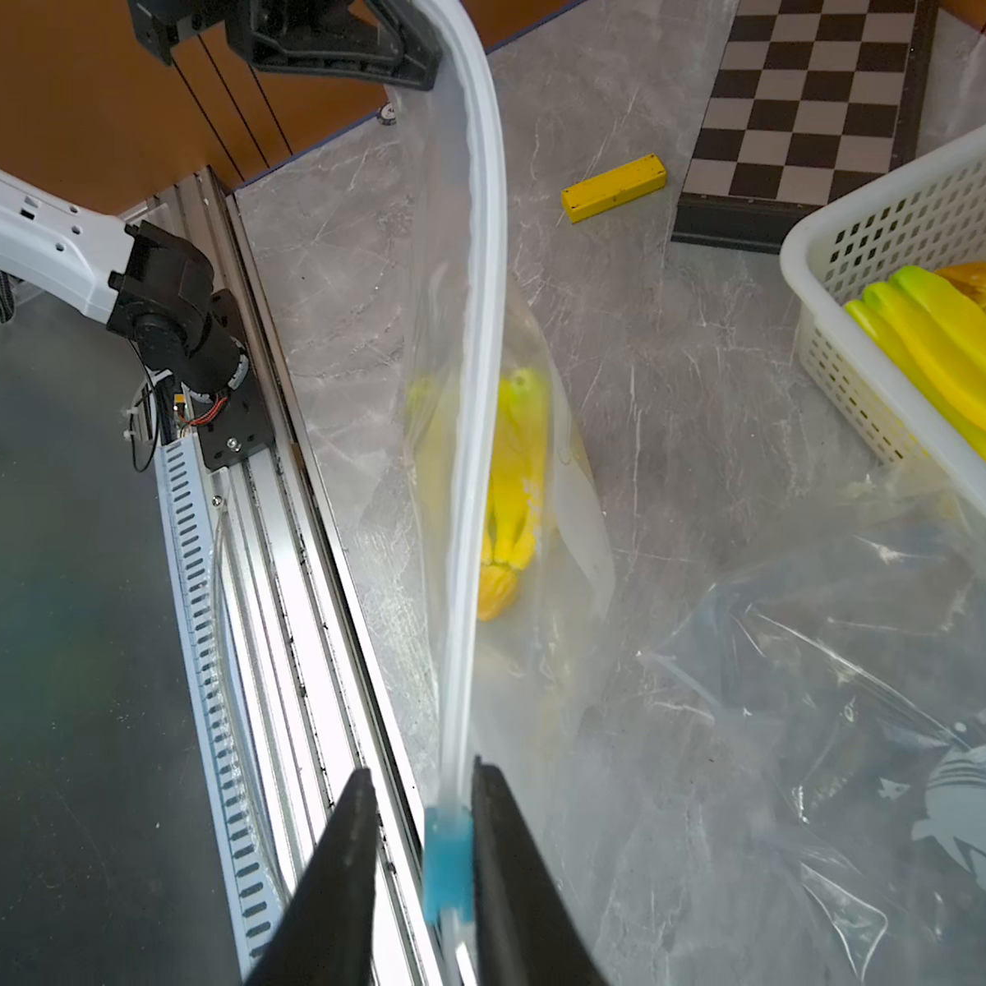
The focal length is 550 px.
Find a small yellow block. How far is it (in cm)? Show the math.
Location: (635, 179)
Edges: (564, 207), (664, 168)
Span in the image = √((664 - 564)² + (207 - 168)²) = 107 px
True span ≈ 9.7 cm
Distance = focal length · true span / span in the image = 550 · 9.7 / 107 = 49.9 cm
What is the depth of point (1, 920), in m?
0.42
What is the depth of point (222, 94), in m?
0.66
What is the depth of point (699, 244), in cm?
49.2
